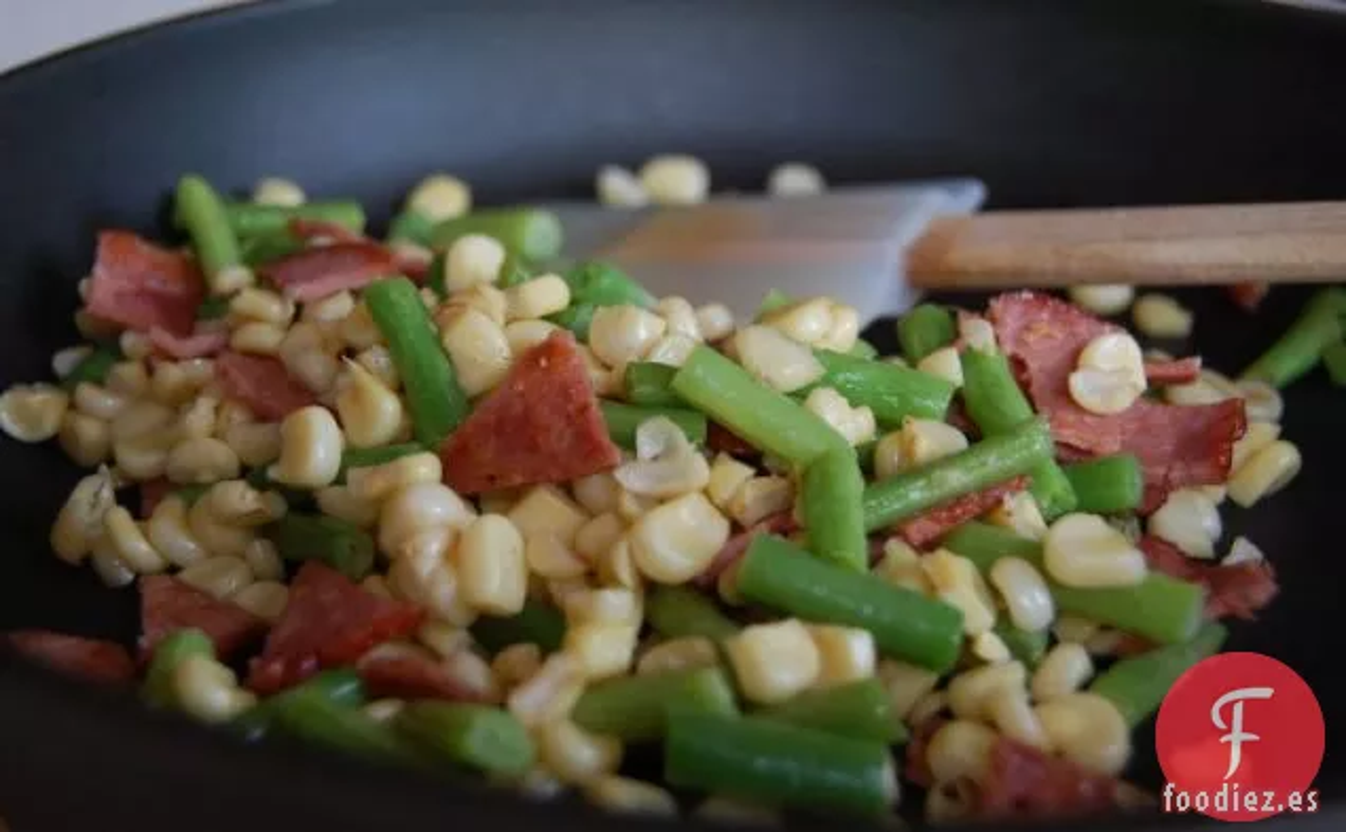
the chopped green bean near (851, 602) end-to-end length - 3.2 centimetres
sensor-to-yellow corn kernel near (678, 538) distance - 31.7 centimetres
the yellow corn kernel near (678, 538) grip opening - 1.1 centimetres
